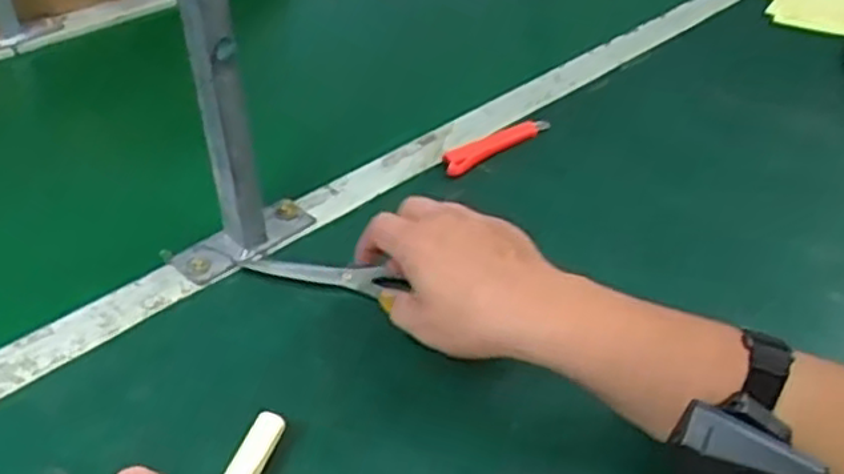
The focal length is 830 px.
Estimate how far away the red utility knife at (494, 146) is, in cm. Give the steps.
Edges: (445, 174), (548, 122)
True span across the view: about 10.4 cm
Span in pixels = sqrt((548 - 445)^2 + (174 - 122)^2) = 115 px
Distance from the camera = focal length * true span / span in pixels = 830 * 10.4 / 115 = 75.1 cm
